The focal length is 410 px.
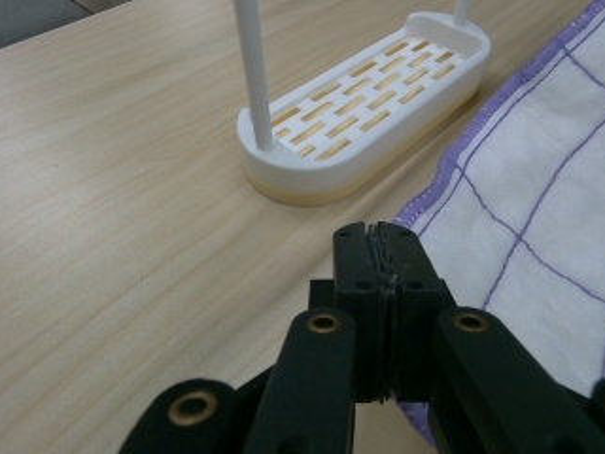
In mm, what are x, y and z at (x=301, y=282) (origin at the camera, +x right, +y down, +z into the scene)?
(0, 23, 169)

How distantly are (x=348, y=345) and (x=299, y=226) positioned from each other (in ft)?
0.407

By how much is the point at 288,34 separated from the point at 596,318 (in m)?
0.255

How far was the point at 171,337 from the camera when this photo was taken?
0.159 metres

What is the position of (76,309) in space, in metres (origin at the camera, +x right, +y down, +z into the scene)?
(-0.088, 0.032, 0.168)

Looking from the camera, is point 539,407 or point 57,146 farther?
point 57,146

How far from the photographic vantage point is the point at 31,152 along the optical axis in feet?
0.744

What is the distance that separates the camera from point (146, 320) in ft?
0.536

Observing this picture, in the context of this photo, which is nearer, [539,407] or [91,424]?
[539,407]

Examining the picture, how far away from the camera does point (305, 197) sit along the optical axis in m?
0.188

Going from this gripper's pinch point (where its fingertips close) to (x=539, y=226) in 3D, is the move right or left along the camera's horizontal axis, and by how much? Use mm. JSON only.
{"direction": "right", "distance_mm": 84}

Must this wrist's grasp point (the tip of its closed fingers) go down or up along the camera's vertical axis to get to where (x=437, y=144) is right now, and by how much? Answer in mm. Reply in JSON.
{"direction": "up", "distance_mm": 52}

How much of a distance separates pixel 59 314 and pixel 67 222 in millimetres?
48

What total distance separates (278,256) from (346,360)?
0.118 m

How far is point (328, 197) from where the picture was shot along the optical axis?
19.0 centimetres

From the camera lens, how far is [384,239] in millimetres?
96

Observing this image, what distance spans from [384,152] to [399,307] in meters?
0.132

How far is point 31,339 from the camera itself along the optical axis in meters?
0.162

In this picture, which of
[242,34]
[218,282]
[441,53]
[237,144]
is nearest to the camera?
[242,34]

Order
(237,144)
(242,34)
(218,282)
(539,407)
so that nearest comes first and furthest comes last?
(539,407) < (242,34) < (218,282) < (237,144)

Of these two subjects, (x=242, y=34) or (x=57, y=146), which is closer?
(x=242, y=34)

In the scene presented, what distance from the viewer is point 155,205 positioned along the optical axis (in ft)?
0.655

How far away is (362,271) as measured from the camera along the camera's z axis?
0.273 feet

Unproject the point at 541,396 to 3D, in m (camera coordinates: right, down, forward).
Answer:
(0.031, 0.022, 0.050)

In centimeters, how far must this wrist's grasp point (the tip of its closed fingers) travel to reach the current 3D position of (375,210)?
8.1

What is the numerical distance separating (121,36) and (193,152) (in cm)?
14.0

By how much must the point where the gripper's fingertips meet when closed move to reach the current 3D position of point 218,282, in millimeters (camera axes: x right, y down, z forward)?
(-54, 15, 60)
